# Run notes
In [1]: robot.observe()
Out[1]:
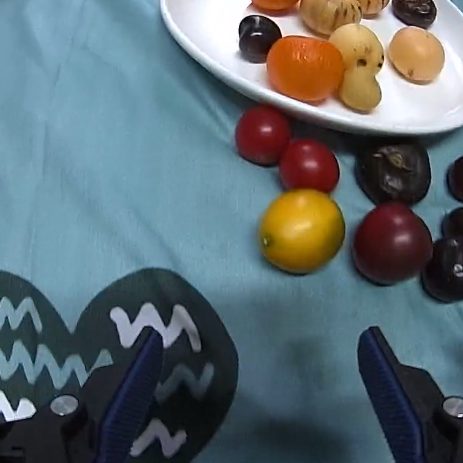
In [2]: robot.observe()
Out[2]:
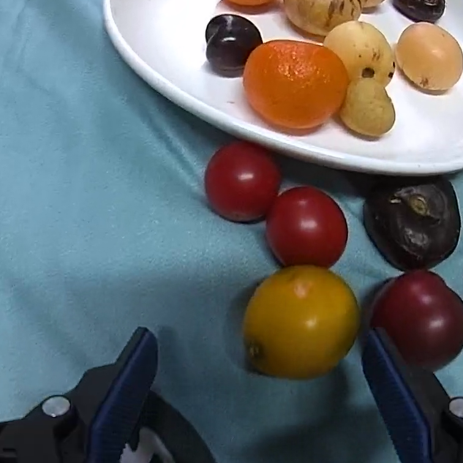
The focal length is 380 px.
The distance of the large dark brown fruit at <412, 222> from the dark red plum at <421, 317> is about 0.044m.
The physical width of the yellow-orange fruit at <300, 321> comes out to 0.038m.
